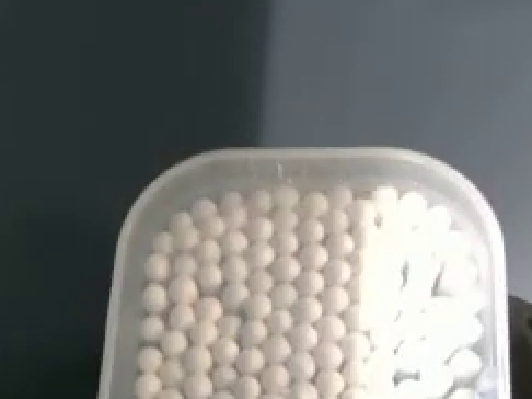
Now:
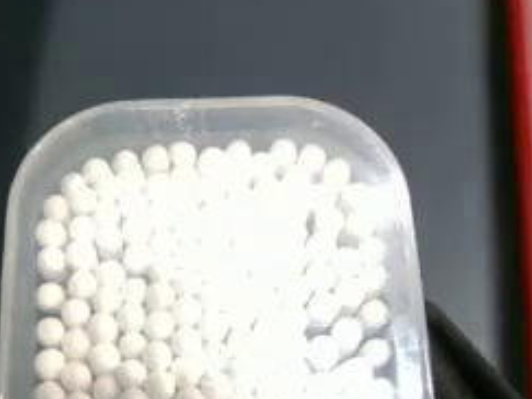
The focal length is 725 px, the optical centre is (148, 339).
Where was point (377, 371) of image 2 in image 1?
moved
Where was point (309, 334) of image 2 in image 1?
moved
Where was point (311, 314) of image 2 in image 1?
moved
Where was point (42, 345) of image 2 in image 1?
moved
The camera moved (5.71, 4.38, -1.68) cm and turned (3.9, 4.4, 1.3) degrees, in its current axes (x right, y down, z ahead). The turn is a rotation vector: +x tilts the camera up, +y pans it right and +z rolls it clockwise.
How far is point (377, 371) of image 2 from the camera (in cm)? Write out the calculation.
Same point in image 1: it moved, so can't triangulate
Estimated depth ~ 10.6 cm
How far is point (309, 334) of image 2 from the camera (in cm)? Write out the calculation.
Same point in image 1: it moved, so can't triangulate
Estimated depth ~ 10.8 cm
